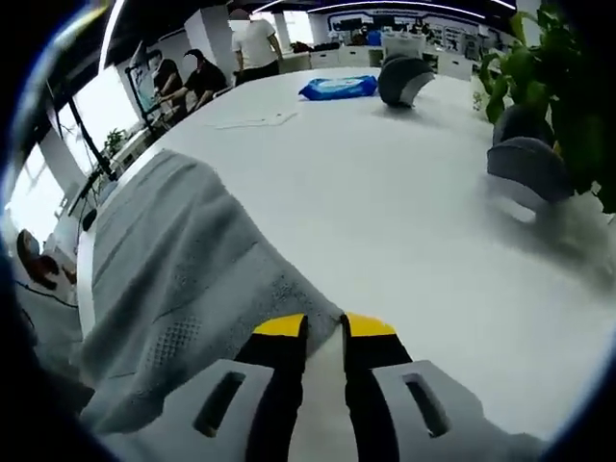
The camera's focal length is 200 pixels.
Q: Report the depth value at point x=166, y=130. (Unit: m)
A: 1.626 m
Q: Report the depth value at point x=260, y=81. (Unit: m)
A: 0.815 m
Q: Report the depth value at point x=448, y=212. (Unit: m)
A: 0.159 m
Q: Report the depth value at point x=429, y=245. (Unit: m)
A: 0.144 m
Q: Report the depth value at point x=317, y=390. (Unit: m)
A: 0.096 m
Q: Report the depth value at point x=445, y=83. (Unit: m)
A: 0.436 m
